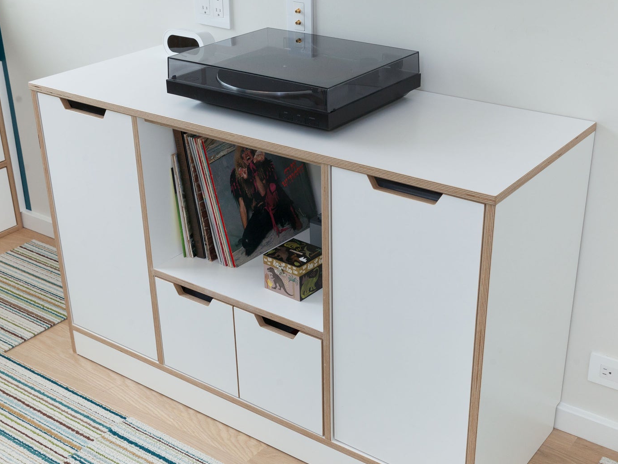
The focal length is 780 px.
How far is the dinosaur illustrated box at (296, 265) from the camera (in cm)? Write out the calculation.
Edges: (295, 238), (295, 300)
Real size ≈ 13.9 cm
Size in the image = 300 - 238 = 62 px
Distance from the camera = focal length · real size / size in the image = 780 · 13.9 / 62 = 174.9 cm
